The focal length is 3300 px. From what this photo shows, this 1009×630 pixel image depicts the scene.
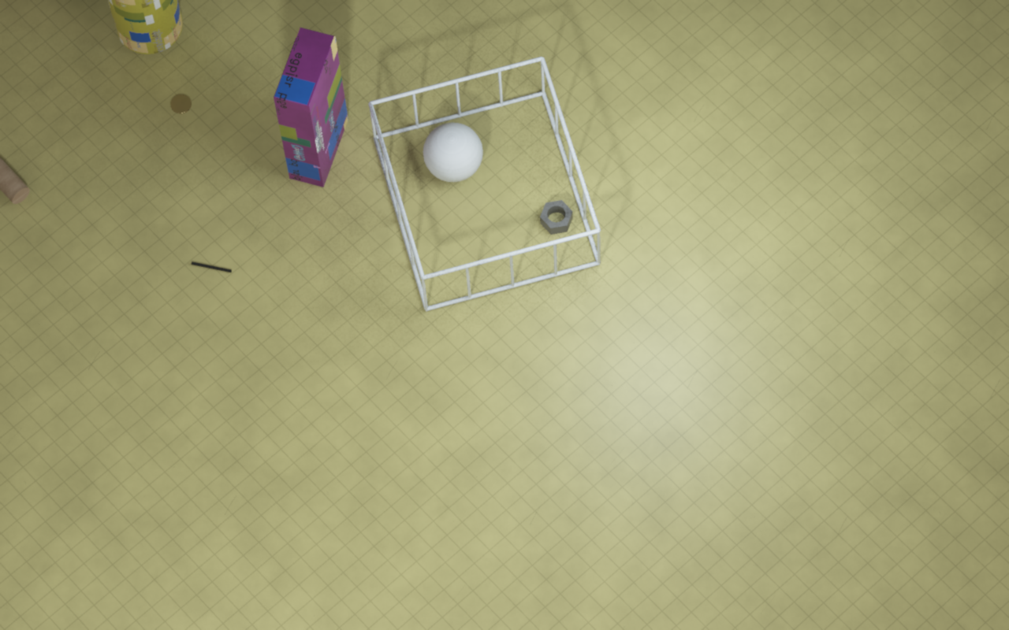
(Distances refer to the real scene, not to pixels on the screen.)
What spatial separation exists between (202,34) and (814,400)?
2.714ft

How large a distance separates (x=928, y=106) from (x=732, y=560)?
1.939 feet

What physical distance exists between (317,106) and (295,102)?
41mm

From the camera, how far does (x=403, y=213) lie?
11.785 ft

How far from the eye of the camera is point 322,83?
3559 mm

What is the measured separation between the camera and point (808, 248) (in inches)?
143.95

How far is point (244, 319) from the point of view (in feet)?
11.945

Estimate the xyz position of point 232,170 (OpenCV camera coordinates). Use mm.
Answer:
(-307, -163, 3717)

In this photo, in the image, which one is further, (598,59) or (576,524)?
(598,59)

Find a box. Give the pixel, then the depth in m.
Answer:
(311, 106), 3.539 m

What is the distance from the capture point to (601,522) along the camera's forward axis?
3.530 meters

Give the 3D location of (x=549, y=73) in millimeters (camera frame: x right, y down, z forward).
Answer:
(52, -275, 3757)

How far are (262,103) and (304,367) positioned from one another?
0.333 m

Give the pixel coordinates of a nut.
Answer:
(556,225)

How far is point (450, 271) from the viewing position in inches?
140.26

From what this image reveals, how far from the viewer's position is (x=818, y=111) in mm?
3726

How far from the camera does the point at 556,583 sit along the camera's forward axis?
11.494 ft
